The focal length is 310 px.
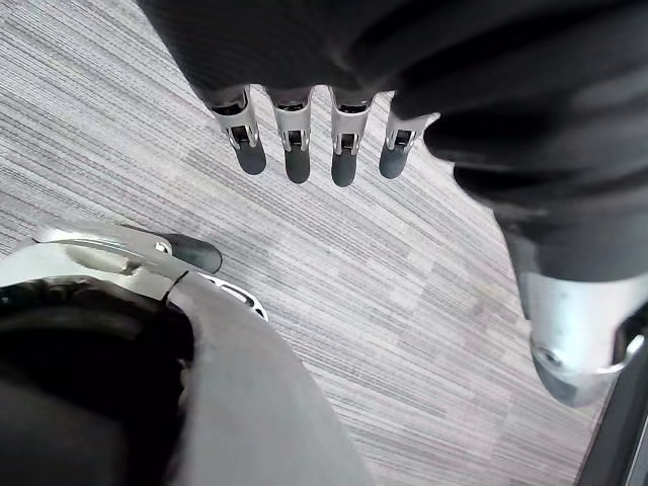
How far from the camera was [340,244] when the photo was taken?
640mm

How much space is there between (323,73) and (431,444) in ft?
2.94

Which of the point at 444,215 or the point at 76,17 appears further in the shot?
the point at 444,215

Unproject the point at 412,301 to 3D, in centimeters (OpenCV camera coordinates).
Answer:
(18.6, 11.2, 70.9)

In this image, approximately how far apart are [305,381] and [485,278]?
769 millimetres

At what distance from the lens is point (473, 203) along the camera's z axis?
74.1cm

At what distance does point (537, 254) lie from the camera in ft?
0.26

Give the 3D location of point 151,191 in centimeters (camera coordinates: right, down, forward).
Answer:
(-30.6, -10.3, 52.0)

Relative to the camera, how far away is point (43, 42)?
0.45m

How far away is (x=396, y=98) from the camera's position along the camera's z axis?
7.6 centimetres

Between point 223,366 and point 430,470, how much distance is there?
34.42 inches

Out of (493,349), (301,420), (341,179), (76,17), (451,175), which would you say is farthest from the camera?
(493,349)

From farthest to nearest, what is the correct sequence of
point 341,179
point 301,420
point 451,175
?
point 451,175 → point 341,179 → point 301,420

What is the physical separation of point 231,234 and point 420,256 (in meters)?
0.41

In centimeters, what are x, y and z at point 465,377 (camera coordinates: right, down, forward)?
(33.8, 31.5, 78.0)

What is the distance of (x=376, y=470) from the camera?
71.1 cm

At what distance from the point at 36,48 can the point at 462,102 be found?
673mm

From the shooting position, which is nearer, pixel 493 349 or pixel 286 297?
pixel 286 297

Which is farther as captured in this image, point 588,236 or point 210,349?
point 210,349

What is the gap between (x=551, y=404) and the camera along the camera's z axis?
0.90 meters

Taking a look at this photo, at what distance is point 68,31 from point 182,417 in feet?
2.12

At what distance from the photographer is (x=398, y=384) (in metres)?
0.72

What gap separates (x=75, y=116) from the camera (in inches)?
18.78
